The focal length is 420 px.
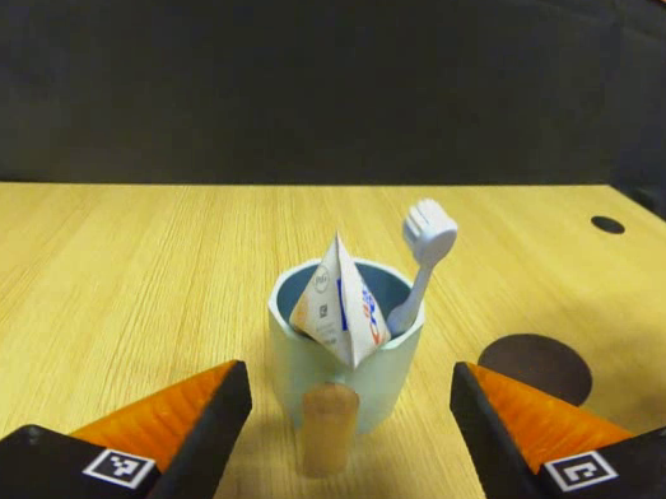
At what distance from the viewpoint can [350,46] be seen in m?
0.397

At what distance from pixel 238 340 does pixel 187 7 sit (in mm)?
376

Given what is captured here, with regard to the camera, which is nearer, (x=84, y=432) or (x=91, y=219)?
(x=84, y=432)

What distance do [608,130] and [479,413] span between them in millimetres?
624

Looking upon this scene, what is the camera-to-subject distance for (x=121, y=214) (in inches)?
17.12

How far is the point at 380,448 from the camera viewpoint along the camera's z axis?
0.707 ft

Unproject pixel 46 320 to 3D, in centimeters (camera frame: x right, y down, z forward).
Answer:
(-23.4, 7.6, 27.1)

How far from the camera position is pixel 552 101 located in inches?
18.64

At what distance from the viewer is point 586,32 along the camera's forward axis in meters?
0.394

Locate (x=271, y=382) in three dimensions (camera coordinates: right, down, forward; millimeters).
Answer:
(-41, 103, 260)

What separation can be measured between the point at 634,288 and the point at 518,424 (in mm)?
373

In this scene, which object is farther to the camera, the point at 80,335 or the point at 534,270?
the point at 534,270

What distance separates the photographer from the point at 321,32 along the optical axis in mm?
382

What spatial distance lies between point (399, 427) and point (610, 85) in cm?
58.9

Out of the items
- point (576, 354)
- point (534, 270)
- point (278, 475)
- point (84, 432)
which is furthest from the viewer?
point (534, 270)

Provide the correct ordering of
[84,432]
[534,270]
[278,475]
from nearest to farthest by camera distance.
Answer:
[84,432], [278,475], [534,270]

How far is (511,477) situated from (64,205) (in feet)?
1.761

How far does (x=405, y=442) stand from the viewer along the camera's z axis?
21.8 cm

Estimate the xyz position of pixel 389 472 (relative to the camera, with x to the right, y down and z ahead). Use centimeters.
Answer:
(2.9, 14.8, 20.0)

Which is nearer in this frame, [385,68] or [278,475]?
[278,475]

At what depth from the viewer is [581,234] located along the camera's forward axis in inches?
17.88

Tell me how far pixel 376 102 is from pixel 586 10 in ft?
1.084

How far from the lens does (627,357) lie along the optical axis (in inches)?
10.49
